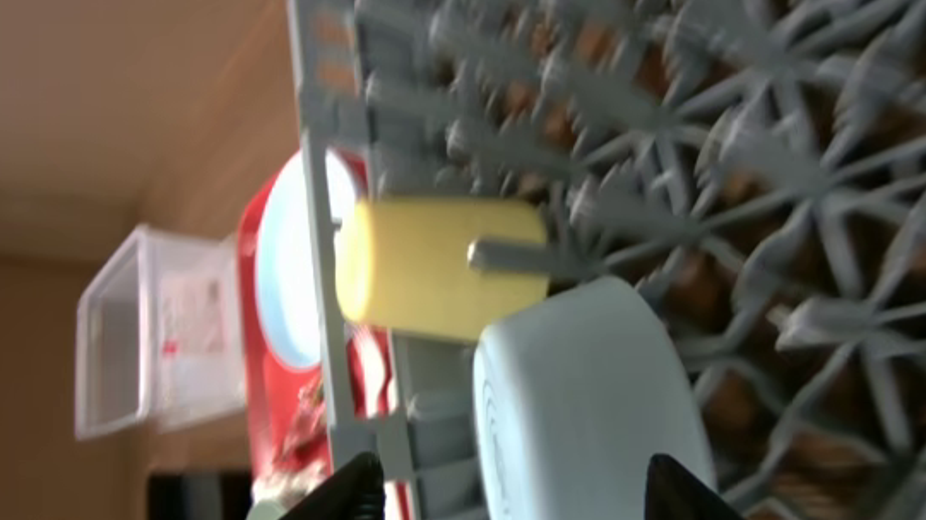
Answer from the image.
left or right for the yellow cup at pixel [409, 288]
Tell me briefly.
Left!
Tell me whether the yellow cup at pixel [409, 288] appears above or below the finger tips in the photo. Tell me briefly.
The yellow cup at pixel [409, 288] appears above the finger tips in the photo.
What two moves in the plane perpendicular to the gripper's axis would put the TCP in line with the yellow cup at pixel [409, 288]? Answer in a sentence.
It's 4.4 centimetres left and 3.1 centimetres down in the gripper's frame.
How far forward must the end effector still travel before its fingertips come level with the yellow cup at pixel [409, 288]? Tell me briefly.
About 13.8 centimetres.
